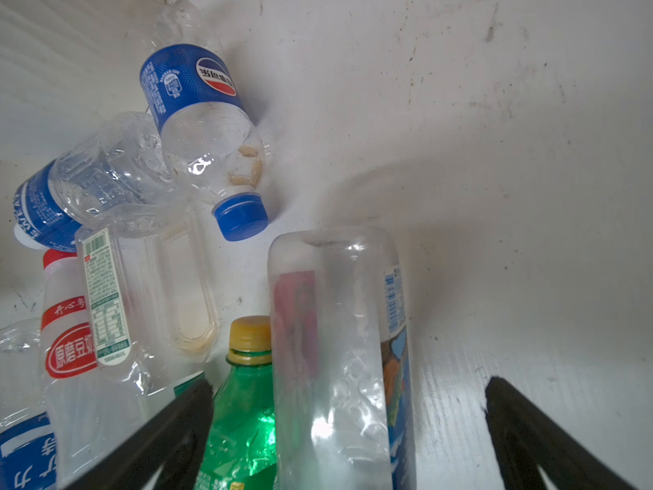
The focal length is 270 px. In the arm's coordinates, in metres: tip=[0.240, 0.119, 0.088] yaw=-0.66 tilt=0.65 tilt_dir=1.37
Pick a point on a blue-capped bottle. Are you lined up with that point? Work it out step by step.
Blue-capped bottle: at (202, 118)
Going straight down, the gripper lands at: (366, 373)
Gap right in the picture ~ -0.102 m
Gap up in the picture ~ 0.126 m
Picture right, in the arm's axes = (cos(yaw), sin(yaw)) = (cos(-0.66), sin(-0.66)) = (0.790, -0.613)
Picture up, in the arm's axes = (-sin(yaw), cos(yaw)) = (0.613, 0.790)
Move = gap right * picture right + gap up * picture up = -0.102 * (0.790, -0.613) + 0.126 * (0.613, 0.790) = (-0.003, 0.162) m
New position = tip + move = (0.240, 0.119) + (-0.003, 0.162) = (0.237, 0.281) m
Distance to move = sqrt((-0.003)**2 + 0.162**2) = 0.162 m
Lined up (within 0.02 m)? 0.162 >= 0.02, so no
